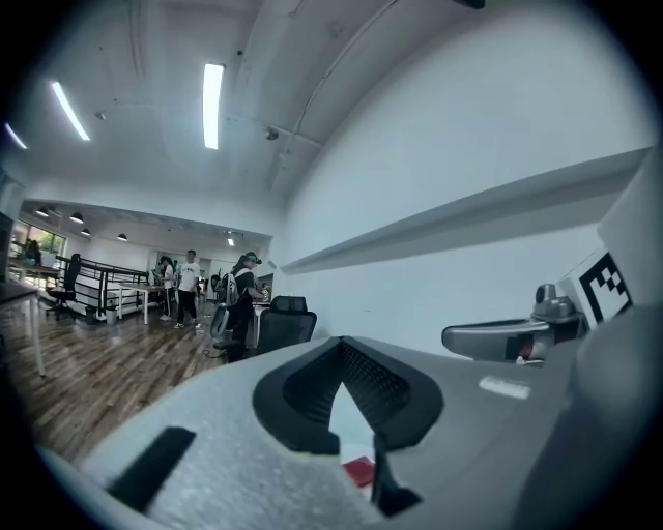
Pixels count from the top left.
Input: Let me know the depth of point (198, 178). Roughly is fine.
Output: 7 ft.
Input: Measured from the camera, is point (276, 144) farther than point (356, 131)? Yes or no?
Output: Yes.
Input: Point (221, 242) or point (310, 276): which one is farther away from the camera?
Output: Point (221, 242).
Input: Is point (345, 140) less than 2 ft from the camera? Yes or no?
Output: No.
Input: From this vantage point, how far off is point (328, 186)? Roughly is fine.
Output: 5 ft.
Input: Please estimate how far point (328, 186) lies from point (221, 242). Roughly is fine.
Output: 14 ft.
